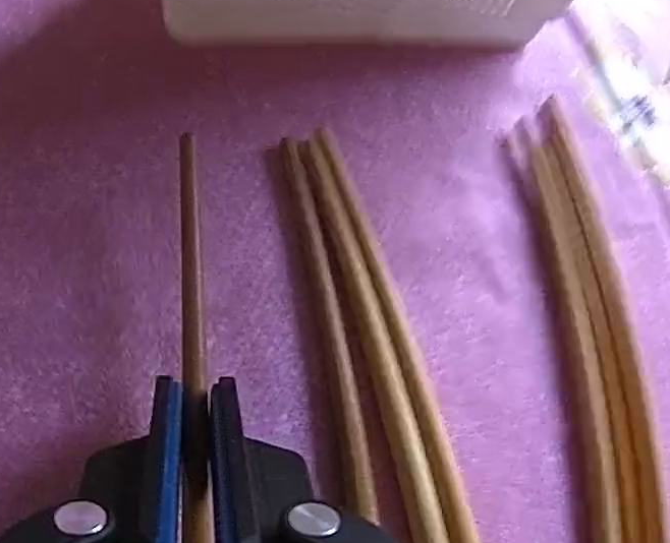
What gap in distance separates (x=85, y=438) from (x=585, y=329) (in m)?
0.138

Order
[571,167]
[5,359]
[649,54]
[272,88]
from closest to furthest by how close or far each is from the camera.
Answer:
[5,359] < [272,88] < [571,167] < [649,54]

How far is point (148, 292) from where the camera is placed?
5.65 inches

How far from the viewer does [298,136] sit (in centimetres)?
17.0

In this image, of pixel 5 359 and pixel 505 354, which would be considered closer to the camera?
pixel 5 359

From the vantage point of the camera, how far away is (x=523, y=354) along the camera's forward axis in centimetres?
16.7

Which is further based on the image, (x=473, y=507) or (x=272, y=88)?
(x=272, y=88)

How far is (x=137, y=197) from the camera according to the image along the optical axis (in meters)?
0.151

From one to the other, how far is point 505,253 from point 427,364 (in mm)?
42

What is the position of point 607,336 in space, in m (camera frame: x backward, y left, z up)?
(-0.175, -0.083, -0.019)

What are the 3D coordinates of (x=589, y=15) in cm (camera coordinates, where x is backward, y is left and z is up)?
(-23.2, -11.1, 10.3)

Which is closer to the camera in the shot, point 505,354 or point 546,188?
point 505,354

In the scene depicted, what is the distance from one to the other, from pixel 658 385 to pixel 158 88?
0.176 metres

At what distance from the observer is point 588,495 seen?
159 mm

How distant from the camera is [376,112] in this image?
0.593 feet

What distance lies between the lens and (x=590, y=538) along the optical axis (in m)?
0.155

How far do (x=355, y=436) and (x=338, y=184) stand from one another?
2.58 inches

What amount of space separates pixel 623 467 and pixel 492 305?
0.208 ft

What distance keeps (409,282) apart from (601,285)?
0.066 m

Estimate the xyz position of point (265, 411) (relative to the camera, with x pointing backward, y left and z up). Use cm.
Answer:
(-14.2, 1.5, -3.2)

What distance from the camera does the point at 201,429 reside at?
0.394 feet

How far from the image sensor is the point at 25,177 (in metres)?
0.144

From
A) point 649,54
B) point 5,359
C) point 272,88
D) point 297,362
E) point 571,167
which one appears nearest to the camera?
point 5,359
